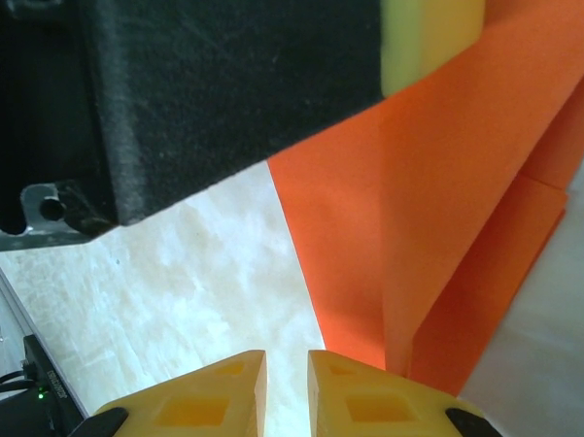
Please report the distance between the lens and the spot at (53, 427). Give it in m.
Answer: 0.35 metres.
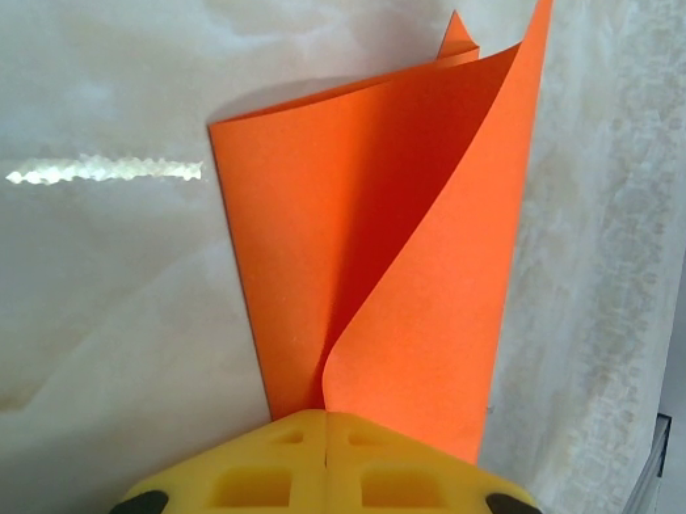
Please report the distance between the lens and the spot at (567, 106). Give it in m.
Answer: 0.18 metres.
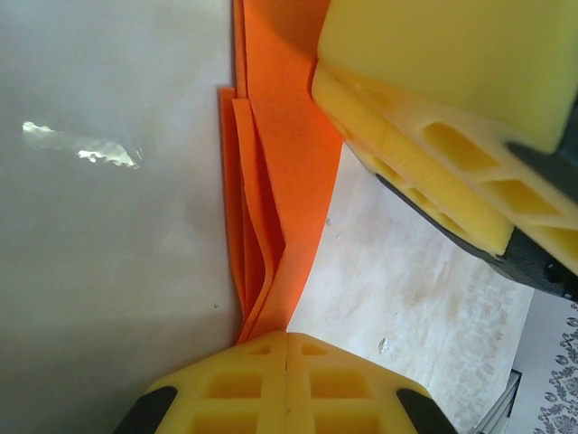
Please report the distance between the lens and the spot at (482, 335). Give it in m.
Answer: 0.29 metres.
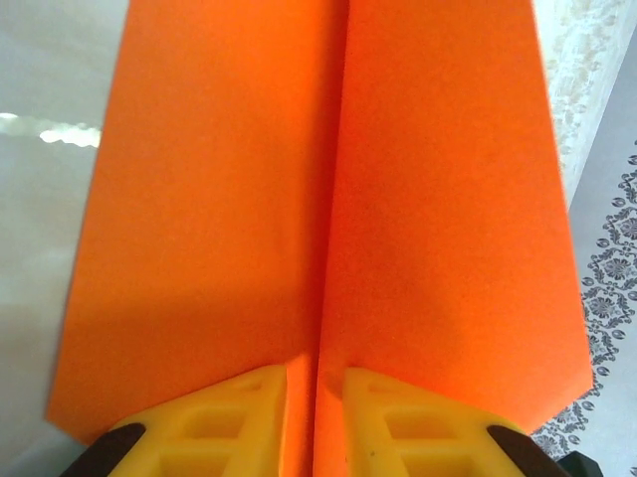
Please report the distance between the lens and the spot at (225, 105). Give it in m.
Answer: 0.06 metres.
